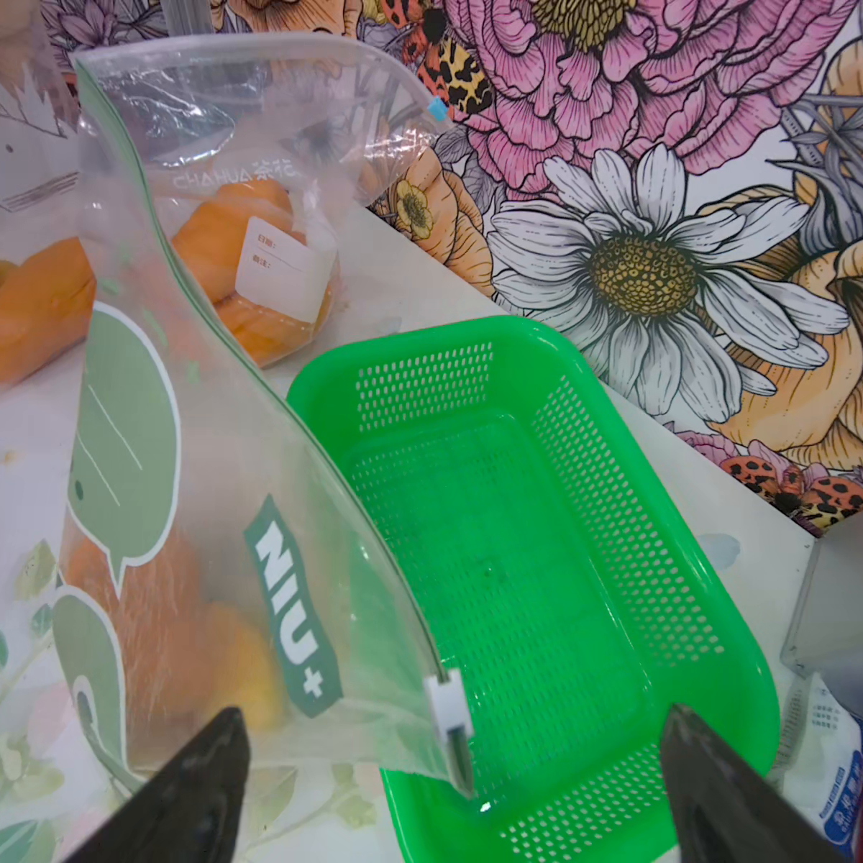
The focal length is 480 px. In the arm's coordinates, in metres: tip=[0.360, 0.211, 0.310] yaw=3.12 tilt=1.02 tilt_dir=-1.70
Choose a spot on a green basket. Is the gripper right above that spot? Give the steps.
Green basket: at (523, 561)
Where the gripper would land: (440, 733)
Error right in the picture ≈ 0.114 m
Error up in the picture ≈ 0.140 m
Picture right, in the arm's axes = (cos(yaw), sin(yaw)) = (cos(3.12), sin(3.12)) = (-1.000, 0.022)
Picture up, in the arm's axes = (-sin(yaw), cos(yaw)) = (-0.022, -1.000)
Move = error right * picture right + error up * picture up = 0.114 * (-1.000, 0.022) + 0.140 * (-0.022, -1.000) = (-0.117, -0.137) m
New position = tip + move = (0.360, 0.211) + (-0.117, -0.137) = (0.243, 0.074) m
Distance to move = sqrt((-0.117)^2 + (-0.137)^2) = 0.180 m
Lined up (within 0.02 m)? 0.180 >= 0.02, so no
